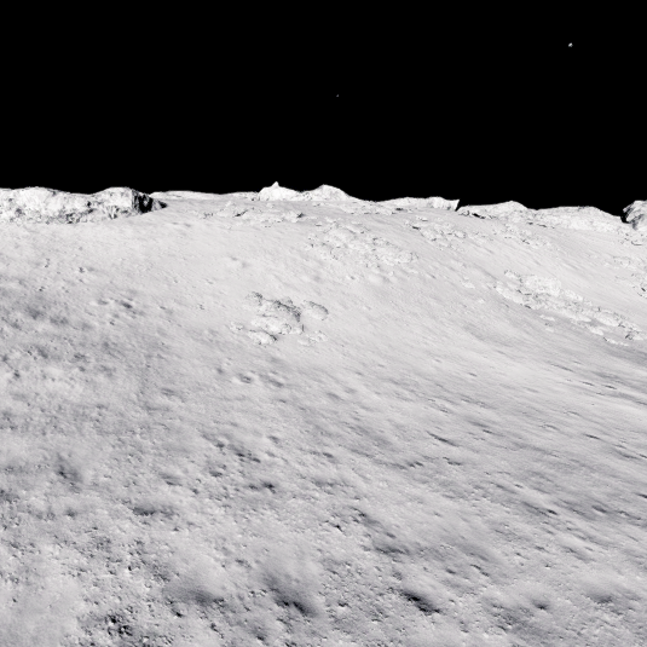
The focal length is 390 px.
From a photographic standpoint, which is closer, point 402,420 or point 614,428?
point 402,420

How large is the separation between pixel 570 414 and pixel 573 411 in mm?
358

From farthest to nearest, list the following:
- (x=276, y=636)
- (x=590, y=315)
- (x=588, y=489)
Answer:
(x=590, y=315) > (x=588, y=489) > (x=276, y=636)

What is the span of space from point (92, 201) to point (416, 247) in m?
25.7

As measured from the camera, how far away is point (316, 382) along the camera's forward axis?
579 inches

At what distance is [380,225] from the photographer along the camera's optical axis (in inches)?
1390

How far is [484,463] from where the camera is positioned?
37.3 ft

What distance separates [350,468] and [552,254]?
124 feet

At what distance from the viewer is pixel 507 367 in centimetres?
1869

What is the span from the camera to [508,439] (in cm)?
1289

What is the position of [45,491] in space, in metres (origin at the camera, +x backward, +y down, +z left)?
(-7.90, 3.58, 5.95)

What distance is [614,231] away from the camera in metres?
52.7

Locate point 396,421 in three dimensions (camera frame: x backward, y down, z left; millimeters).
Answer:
(-13008, 3282, -2397)

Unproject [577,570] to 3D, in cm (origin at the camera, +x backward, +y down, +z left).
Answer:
(-819, 513, -526)

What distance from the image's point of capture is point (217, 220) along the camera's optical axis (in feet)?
105

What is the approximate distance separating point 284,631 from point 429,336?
1614cm

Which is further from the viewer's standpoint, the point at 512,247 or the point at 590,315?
the point at 512,247

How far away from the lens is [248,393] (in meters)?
13.2

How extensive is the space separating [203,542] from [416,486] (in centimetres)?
542

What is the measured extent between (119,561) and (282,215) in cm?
3002

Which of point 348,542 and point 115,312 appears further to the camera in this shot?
point 115,312

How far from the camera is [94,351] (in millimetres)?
13965

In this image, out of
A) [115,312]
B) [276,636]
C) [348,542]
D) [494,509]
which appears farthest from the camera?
[115,312]
